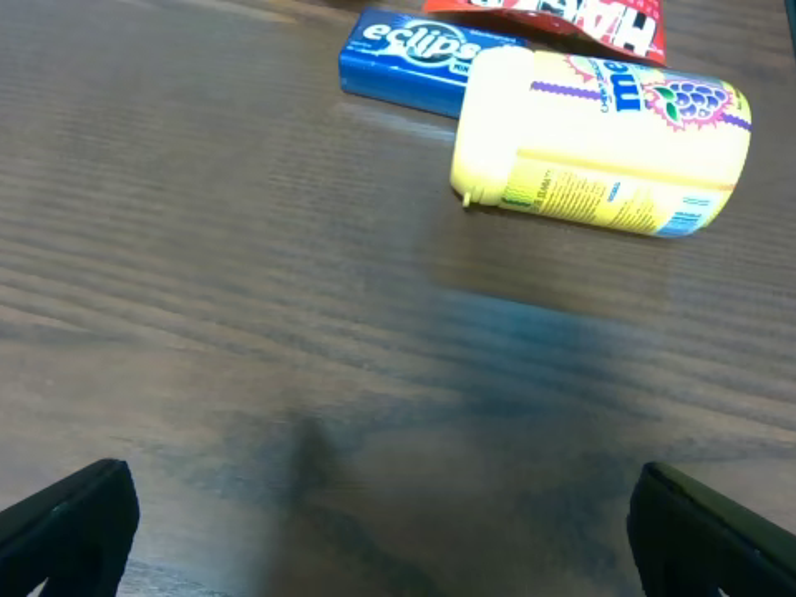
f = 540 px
From one end to the other, the yellow bottle at (601,141) is roughly 9.3 cm.
The yellow bottle at (601,141) measures 5.5 cm across.
